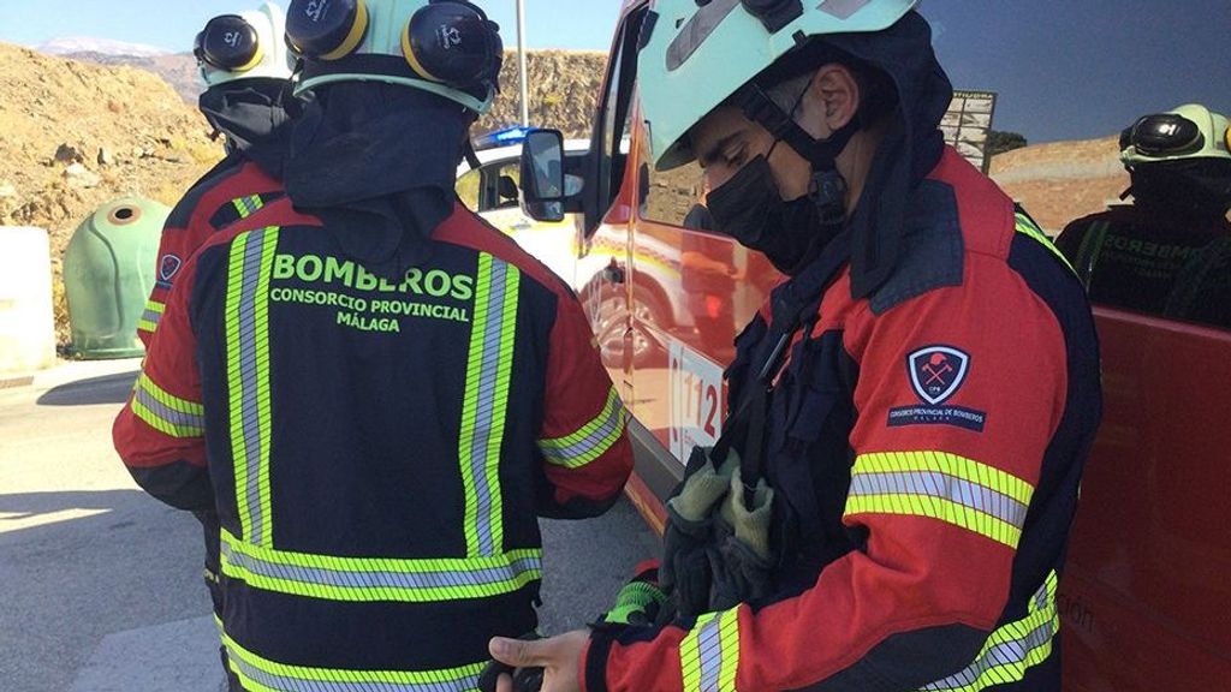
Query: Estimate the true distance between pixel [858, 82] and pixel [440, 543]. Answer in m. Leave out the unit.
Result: 0.78
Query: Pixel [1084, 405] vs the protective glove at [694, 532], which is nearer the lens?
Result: pixel [1084, 405]
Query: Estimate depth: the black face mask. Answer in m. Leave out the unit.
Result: 1.48
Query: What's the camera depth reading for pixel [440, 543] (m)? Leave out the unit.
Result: 1.66
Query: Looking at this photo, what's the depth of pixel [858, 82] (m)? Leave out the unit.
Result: 1.38
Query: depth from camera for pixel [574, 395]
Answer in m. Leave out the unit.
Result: 1.74
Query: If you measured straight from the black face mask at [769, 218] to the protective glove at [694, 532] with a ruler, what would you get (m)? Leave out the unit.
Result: 0.38
